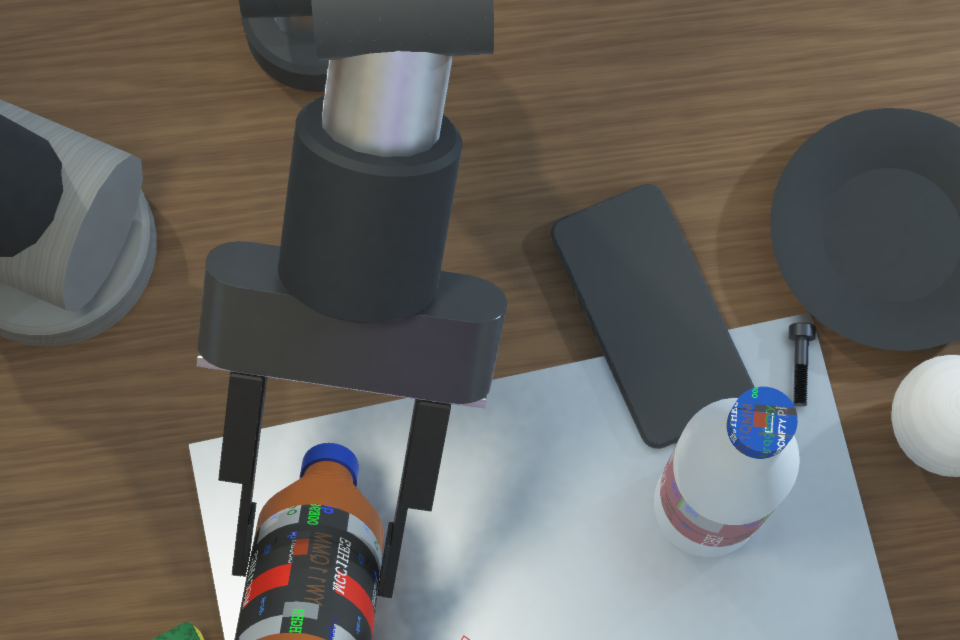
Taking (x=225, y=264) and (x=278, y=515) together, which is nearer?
(x=225, y=264)

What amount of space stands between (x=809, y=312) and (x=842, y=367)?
0.039 meters

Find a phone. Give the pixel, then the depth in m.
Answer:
(649, 311), 1.178 m

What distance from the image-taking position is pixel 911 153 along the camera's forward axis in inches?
47.32

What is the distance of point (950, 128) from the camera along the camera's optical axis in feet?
3.926

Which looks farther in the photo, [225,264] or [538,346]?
[538,346]

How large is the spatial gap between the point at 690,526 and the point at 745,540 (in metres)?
0.056

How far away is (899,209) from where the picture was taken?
1199 mm

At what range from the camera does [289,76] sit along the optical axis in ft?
3.936

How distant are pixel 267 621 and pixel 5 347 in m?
0.314

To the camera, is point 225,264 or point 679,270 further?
point 679,270

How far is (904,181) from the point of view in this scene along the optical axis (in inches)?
47.35

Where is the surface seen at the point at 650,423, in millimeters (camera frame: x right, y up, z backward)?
(95, -58, -1162)

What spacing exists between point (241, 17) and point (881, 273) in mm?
395

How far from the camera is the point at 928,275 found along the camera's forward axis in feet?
3.900

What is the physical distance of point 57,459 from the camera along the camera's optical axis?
1166 mm

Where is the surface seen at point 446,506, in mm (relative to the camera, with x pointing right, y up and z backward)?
(-19, -104, -1158)

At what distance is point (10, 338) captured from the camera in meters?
1.174
